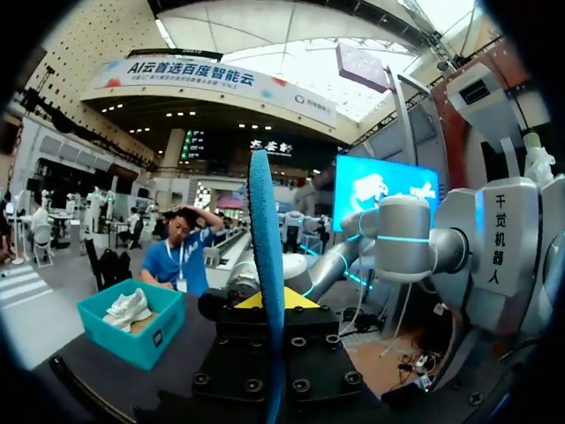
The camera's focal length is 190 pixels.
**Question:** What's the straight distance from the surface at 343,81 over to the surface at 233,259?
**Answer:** 5.58 metres

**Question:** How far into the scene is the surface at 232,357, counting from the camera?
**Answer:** 0.06 metres

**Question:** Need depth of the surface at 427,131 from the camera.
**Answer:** 1.80 metres

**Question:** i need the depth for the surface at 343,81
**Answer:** 4.27 metres

